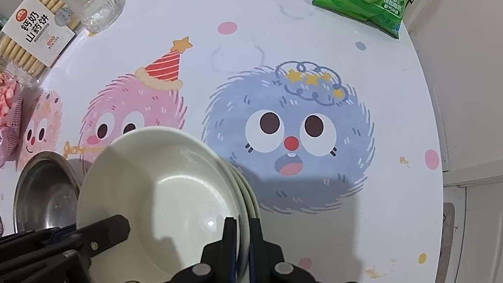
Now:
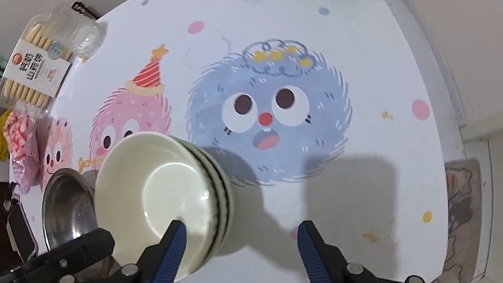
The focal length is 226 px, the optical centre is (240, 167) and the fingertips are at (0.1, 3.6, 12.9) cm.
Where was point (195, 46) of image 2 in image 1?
[224, 47]
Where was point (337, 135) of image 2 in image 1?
[358, 172]
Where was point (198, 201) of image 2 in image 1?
[205, 220]
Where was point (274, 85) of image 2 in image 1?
[305, 110]
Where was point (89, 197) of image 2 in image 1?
[76, 190]
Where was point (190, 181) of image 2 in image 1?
[202, 196]
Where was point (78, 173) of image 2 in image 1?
[63, 159]
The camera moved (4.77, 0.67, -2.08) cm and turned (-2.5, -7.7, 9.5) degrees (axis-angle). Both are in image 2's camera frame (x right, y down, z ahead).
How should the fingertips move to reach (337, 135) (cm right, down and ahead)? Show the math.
Match in image 1: (358, 172)
Lens distortion: too large to triangulate
Estimated depth ~ 20.8 cm
Right of the camera ~ 9.7 cm
Down from the camera ~ -3.2 cm
Offset = (right, down, depth) - fingertips = (9.7, -3.2, 20.8) - (0.1, 3.6, 12.9) = (9.6, -6.8, 7.9) cm
Would closing now pinch that exact spot? no
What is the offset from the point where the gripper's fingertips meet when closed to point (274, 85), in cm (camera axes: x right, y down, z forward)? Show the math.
Match in image 1: (305, 110)
Lens distortion: small
With the camera's turn undone = (305, 110) rotated by (2.5, 7.7, -9.5) degrees = (328, 83)
Disparity in x = 328 - 274 = 54 px
Pixels from centre = 328 - 240 = 88 px
Depth = (focal length * move right - pixels from centre * move ahead) / disparity = (226 * 4.77 - 88 * (-2.08)) / 54 = (1078.02 - (-183.04)) / 54 = 1261.06 / 54 = 23.4 cm
Right of the camera ~ 3.7 cm
Down from the camera ~ -8.9 cm
Offset = (right, down, depth) - fingertips = (3.7, -8.9, 23.4) - (0.1, 3.6, 12.9) = (3.6, -12.5, 10.5) cm
Would closing now pinch that exact spot? no
